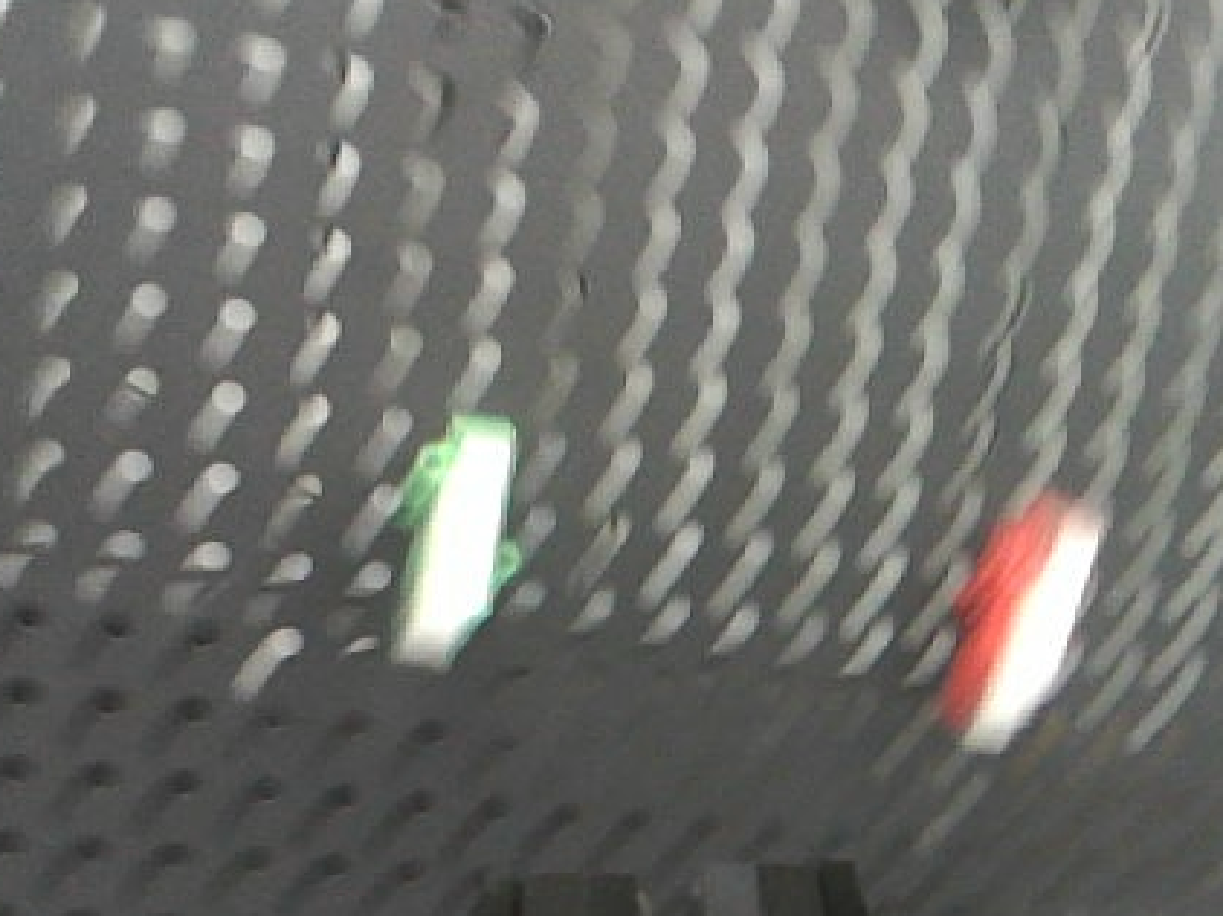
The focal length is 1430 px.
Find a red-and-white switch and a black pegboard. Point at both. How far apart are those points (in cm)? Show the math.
Red-and-white switch: pixel (1024, 598), depth ≈ 31.6 cm
Black pegboard: pixel (818, 265), depth ≈ 30.5 cm
Gap in the image plane ≈ 8.5 cm
Depth gap = 31.6 - 30.5 = 1.1 cm
Straight-line distance = √(gap in the image plane² + depth gap²) = √(8.5² + 1.1²) = 8.6 cm
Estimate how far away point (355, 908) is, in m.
0.312
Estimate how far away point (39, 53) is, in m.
0.261
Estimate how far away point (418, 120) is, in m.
0.279
